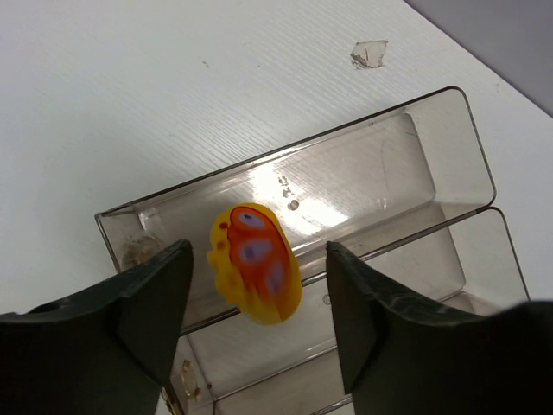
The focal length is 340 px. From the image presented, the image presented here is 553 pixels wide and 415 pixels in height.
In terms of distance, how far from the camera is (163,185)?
245 mm

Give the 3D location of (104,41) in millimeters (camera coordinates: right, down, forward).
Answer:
(-116, -120, 237)

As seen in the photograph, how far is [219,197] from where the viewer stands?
0.816 ft

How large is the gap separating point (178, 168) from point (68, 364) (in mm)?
197

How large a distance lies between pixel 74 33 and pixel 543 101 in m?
0.361

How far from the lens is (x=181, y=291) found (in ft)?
0.433

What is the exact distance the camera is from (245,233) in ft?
0.590

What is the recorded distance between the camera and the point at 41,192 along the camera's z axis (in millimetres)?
236

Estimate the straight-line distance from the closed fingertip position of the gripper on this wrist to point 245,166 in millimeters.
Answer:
110

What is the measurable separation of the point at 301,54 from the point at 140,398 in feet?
0.789

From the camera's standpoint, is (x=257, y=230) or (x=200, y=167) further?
(x=200, y=167)

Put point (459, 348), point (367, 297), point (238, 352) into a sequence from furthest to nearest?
point (238, 352), point (367, 297), point (459, 348)

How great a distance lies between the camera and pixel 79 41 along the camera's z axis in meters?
0.235

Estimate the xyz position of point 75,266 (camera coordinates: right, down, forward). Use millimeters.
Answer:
(-139, 40, 241)

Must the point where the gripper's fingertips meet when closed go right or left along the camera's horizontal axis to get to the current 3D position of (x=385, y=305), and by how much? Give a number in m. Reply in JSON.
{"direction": "right", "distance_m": 0.032}

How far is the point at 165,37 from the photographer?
241mm

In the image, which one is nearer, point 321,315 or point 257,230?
point 257,230

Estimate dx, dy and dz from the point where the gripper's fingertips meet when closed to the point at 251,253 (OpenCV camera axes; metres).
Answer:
(-0.004, 0.005, 0.027)

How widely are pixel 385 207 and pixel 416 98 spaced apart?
0.089 m

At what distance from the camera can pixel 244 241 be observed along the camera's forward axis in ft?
0.584

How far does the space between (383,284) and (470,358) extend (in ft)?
0.157

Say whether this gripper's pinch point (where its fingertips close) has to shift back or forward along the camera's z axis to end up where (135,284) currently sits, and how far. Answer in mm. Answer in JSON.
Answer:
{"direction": "back", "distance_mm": 55}

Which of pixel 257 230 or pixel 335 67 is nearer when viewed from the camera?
pixel 257 230

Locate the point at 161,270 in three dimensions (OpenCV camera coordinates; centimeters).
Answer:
(-3.5, 1.9, 10.9)

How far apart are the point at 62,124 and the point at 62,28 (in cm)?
6.6

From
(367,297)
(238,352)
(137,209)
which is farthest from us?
(238,352)

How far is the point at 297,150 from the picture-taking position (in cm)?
25.4
